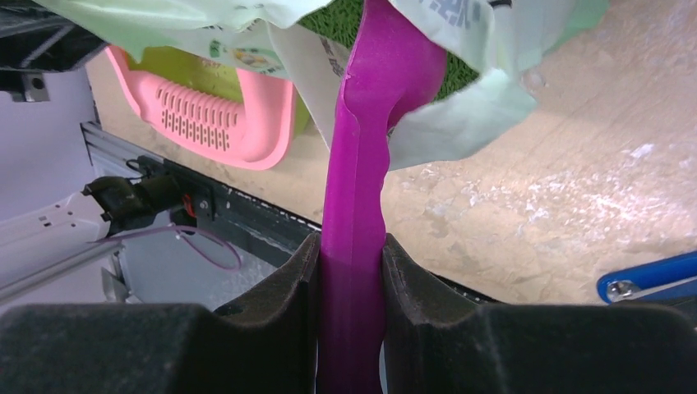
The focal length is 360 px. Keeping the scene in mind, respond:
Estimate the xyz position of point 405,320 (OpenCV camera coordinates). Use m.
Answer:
(0.010, 0.023, 0.069)

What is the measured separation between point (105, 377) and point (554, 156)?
0.367 meters

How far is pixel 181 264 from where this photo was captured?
76.0 centimetres

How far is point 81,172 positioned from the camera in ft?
2.577

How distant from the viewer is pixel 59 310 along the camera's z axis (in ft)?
0.111

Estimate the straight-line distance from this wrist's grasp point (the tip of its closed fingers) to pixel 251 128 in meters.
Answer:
0.254

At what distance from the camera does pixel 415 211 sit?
0.428 meters

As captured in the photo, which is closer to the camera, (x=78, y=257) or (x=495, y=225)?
(x=495, y=225)

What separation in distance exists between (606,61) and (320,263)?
30.0cm

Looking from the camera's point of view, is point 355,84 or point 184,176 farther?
point 184,176

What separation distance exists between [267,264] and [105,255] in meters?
0.522

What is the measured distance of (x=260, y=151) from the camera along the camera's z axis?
384mm

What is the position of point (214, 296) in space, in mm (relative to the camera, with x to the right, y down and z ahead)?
(-295, 196, 742)

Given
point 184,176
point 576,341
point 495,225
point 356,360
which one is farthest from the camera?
point 184,176

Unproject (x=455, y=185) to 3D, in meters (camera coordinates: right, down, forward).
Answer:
(0.109, -0.019, 0.389)

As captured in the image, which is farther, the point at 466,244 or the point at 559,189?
the point at 466,244

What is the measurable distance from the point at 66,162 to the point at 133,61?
462 mm

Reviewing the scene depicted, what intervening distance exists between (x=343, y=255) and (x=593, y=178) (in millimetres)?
300

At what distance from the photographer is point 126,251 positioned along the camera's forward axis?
877mm

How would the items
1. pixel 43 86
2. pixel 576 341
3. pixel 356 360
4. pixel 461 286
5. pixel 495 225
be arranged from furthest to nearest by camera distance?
pixel 461 286 → pixel 495 225 → pixel 43 86 → pixel 356 360 → pixel 576 341

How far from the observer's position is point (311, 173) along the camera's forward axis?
1.597 ft

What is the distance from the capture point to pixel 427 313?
6.8 centimetres

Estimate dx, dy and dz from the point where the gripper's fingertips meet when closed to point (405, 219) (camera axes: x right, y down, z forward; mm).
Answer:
(63, 5, 289)

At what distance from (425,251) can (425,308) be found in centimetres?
37.9

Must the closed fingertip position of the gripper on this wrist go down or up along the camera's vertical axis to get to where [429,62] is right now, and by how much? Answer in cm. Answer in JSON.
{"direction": "up", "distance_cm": 7.3}

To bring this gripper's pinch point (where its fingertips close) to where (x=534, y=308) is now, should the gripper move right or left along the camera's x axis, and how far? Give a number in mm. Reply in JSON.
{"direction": "right", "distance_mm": 19}

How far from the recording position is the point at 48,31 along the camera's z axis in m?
0.172
